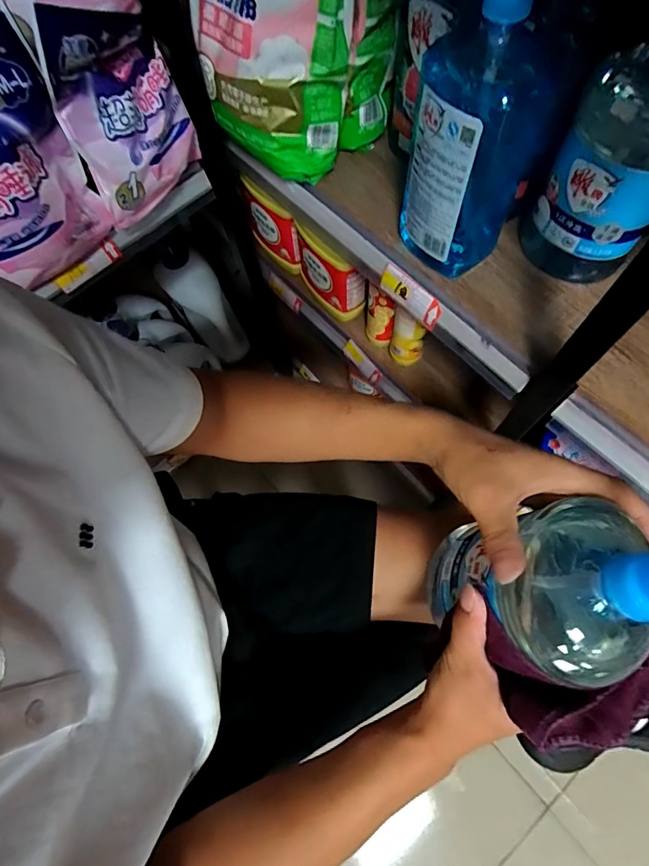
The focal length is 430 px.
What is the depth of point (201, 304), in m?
1.04
